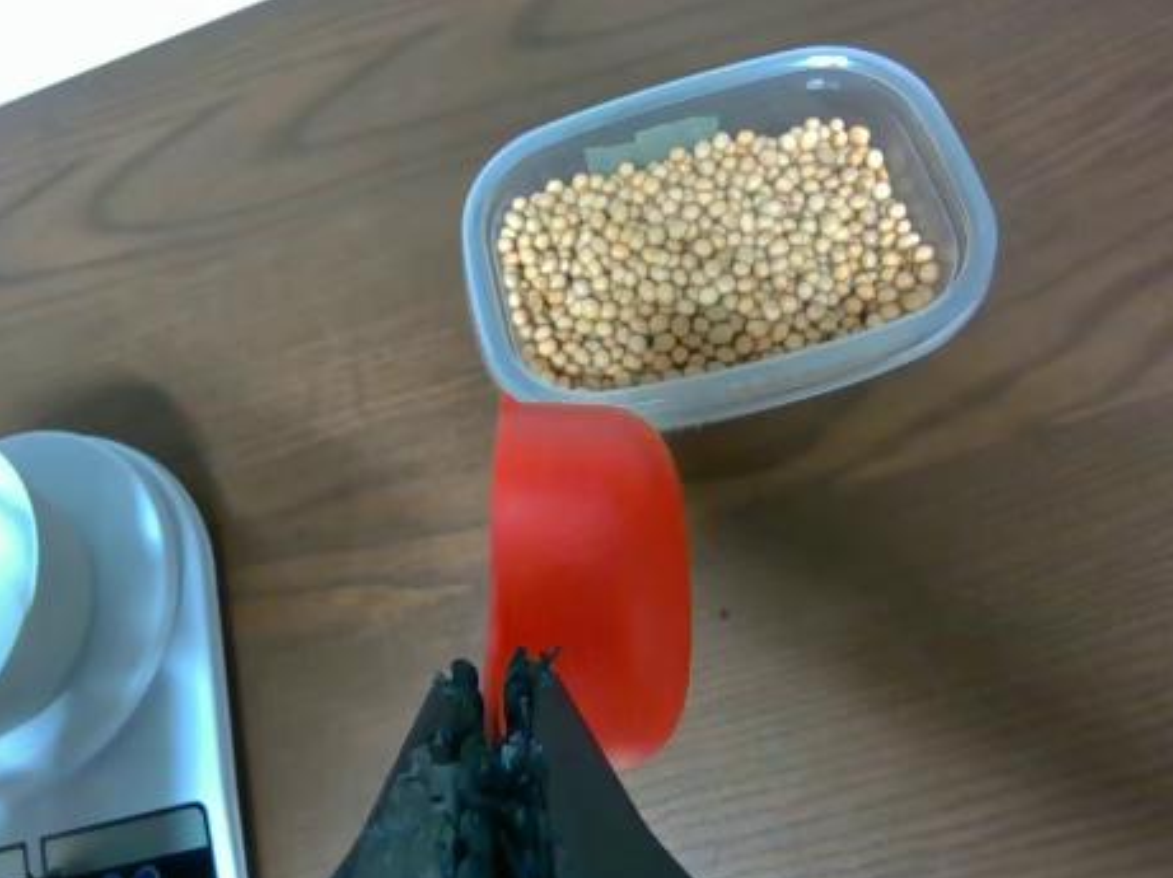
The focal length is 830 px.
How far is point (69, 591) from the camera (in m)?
0.284
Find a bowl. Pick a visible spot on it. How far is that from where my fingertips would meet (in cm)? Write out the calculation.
Where the fingertips would meet: pixel (470, 752), depth: about 9.5 cm
Bowl: pixel (762, 95), depth: about 28.7 cm
Ahead = object depth - fingertip depth = 28.7 - 9.5 = 19.2 cm
Right of the fingertips: about 10.2 cm
Down from the fingertips: about -15.9 cm
Distance = sqrt(ahead^2 + right^2 + down^2) = sqrt(19.2^2 + 10.2^2 + (-15.9)^2) = 26.9 cm
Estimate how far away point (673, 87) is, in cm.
28.9
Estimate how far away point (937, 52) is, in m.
0.354
